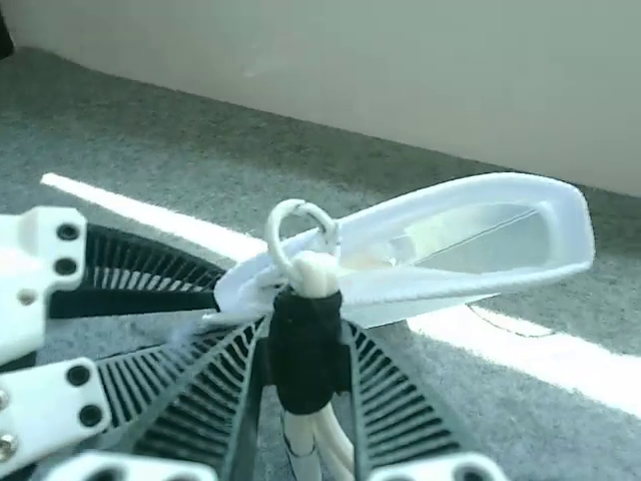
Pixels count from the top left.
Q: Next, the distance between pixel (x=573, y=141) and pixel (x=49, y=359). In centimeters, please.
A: Estimated: 50.3 cm.
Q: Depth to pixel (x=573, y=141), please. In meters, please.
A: 0.470 m from the camera.
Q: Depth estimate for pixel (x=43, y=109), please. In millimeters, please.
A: Depth: 562 mm.
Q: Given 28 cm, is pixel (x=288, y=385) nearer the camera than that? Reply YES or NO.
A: YES
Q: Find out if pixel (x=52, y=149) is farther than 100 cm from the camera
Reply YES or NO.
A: NO
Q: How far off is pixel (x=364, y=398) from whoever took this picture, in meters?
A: 0.090 m from the camera.
